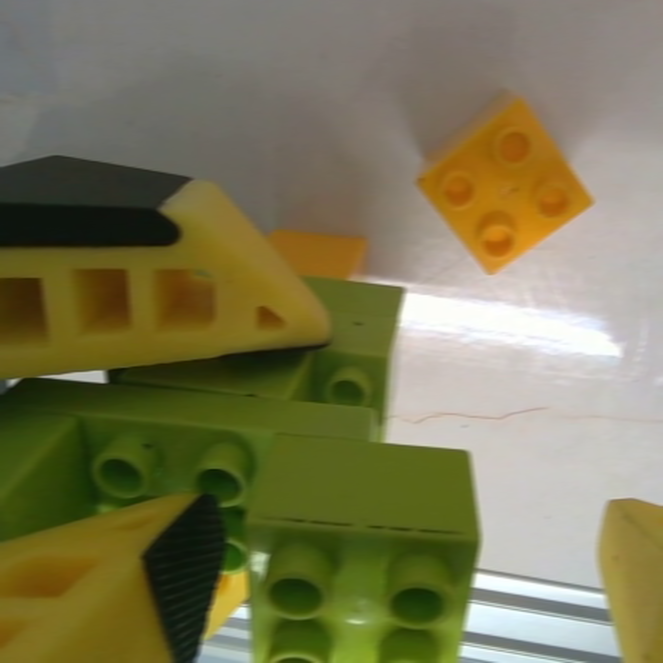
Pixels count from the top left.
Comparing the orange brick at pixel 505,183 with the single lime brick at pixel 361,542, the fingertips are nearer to the single lime brick.
